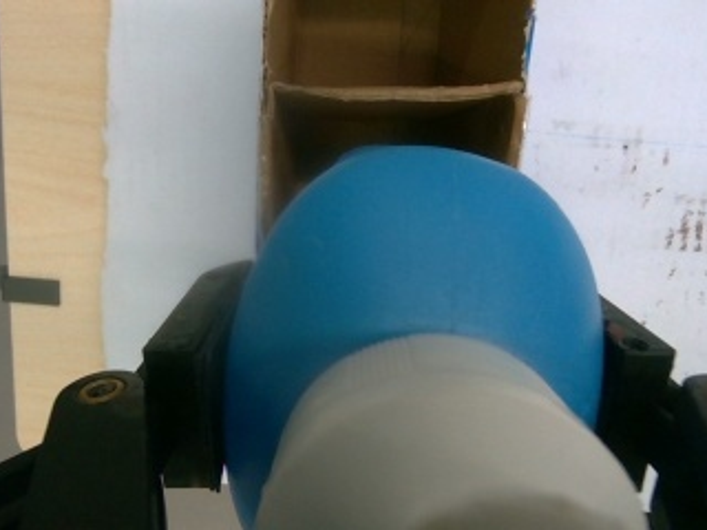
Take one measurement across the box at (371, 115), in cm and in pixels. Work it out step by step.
Real span ~ 9.9 cm
Opposite edges: (261, 115), (522, 115)
Span in pixels = 522 - 261 = 261 px
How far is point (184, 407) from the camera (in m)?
0.075
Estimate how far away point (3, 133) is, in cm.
35.6
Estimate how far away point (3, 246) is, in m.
1.030
